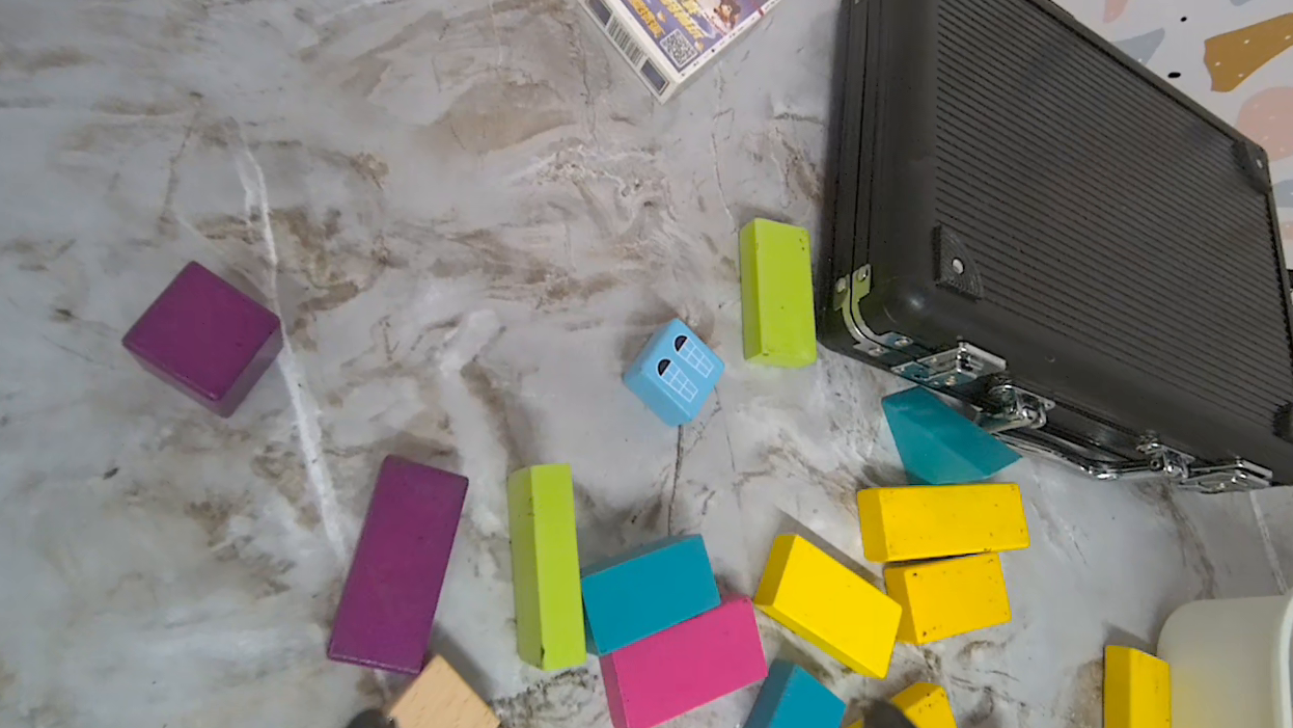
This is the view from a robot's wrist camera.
- If the image's left-right axis were kept as is, which side of the yellow block near [929, 520] would the pink block near [693, 664] be on: left or right?
- Left.
- Which direction word would guide someone correctly about where the pink block near [693, 664] is relative to the yellow block near [929, 520], right or left?
- Left.
- Sorting the yellow block near [929, 520] and the pink block near [693, 664] by pixel row counted from the top, smallest first, which ends up first in the list: the yellow block near [929, 520] or the pink block near [693, 664]?
- The yellow block.
